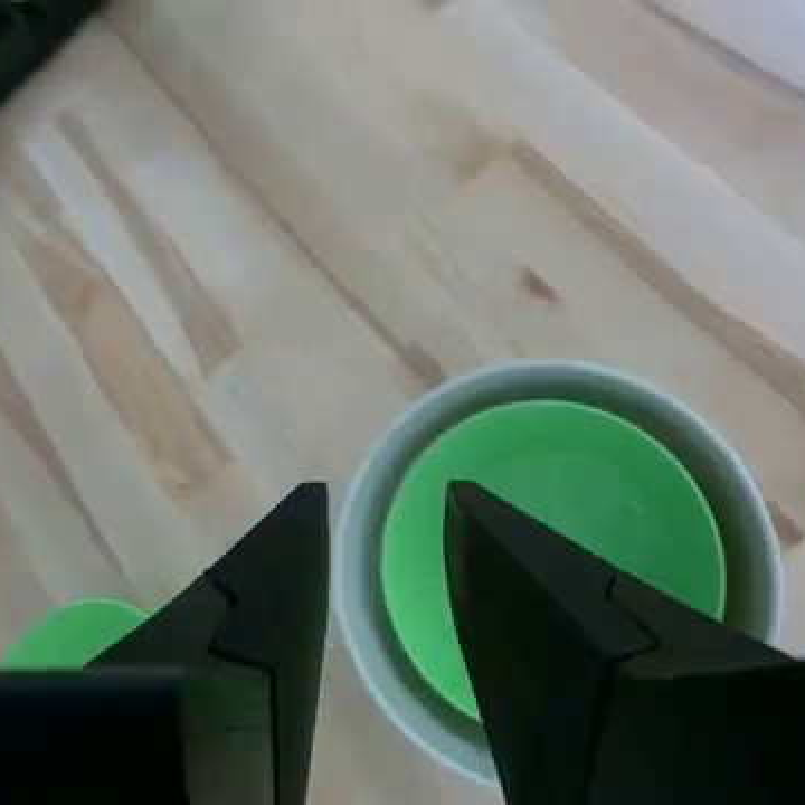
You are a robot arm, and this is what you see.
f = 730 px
Does the straight-line distance between the gripper's fingertips and the white bowl @ x=515, y=381 exceed 9 centimetres? Return JSON. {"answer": true}
Looking through the camera, how would the green bowl @ x=564, y=459 have to move, left/right, up/down and forward/back, to end up at the white bowl @ x=515, y=381? Use cm. Positive means right and up and forward. Return JSON. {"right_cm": -3.0, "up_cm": 3.3, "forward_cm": -3.4}
